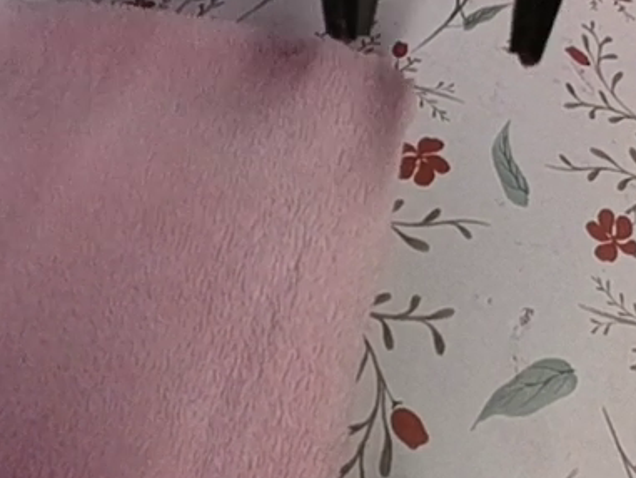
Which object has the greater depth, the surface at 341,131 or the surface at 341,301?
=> The surface at 341,131
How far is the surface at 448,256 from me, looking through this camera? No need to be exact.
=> Approximately 151 millimeters
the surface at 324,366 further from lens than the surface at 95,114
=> No
